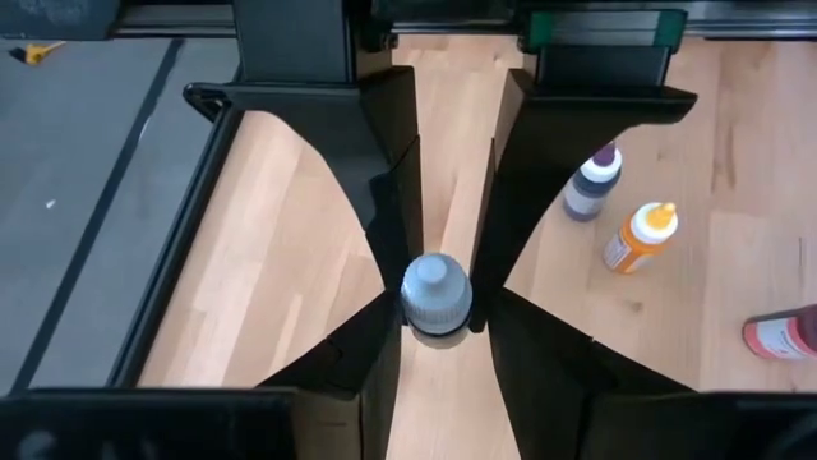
(1) How far does the TCP still need to travel forward to reach the level of the small bottle located at <636, 243>? In m, please. Just the number.
Solution: 0.184
(2) In image space from the wrist cam, does the gripper go up or down toward the tiny bottle located at <435, 289>?
Solution: up
(3) How big is the sideways gap from the hand to the tiny bottle located at <435, 289>, and which way? In m, please.
Solution: left: 0.005
(4) Need depth of the tiny bottle located at <435, 289> from the camera. In m, please. Just the number.
Solution: 0.096
(5) Which way is the small bottle located at <636, 243>, left or right of the gripper jaws?
Solution: right
